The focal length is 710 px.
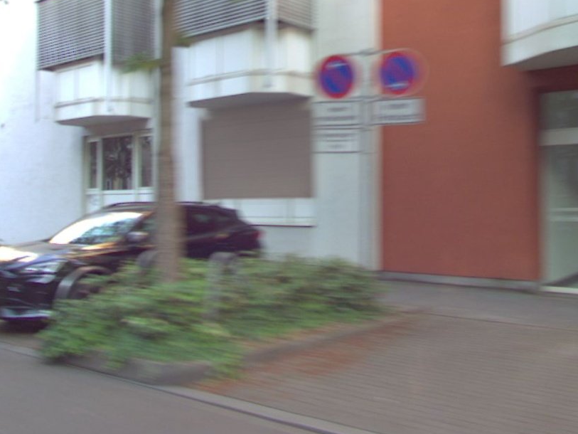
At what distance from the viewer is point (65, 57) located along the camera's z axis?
16035 mm

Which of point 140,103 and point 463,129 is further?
point 140,103

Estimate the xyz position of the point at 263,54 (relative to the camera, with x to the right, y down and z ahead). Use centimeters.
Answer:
(-46, -283, 1257)

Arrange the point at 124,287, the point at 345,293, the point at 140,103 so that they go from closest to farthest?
1. the point at 124,287
2. the point at 345,293
3. the point at 140,103

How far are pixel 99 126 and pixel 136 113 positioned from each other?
2041mm

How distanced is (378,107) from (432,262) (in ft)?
12.6

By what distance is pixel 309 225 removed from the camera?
13.3 meters

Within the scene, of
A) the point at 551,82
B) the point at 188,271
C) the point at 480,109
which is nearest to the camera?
the point at 188,271

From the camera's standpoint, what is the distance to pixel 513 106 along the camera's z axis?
1104cm

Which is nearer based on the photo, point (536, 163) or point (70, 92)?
point (536, 163)

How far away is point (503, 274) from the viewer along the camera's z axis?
11.2m

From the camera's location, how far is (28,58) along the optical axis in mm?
19460

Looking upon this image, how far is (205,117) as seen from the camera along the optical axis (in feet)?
49.2

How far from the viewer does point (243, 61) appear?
12.7m

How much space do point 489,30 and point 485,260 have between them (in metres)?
3.53

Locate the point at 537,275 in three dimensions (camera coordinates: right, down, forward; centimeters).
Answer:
(372, 85, 1088)

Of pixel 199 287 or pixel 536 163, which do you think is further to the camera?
pixel 536 163

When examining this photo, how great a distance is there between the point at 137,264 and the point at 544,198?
653 cm

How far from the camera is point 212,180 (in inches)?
587

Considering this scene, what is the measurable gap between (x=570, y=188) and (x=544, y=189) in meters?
1.39

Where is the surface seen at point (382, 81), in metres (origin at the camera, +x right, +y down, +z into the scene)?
(1.18, -1.67, 8.97)

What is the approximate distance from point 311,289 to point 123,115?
29.6 feet

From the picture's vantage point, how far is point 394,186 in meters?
12.4
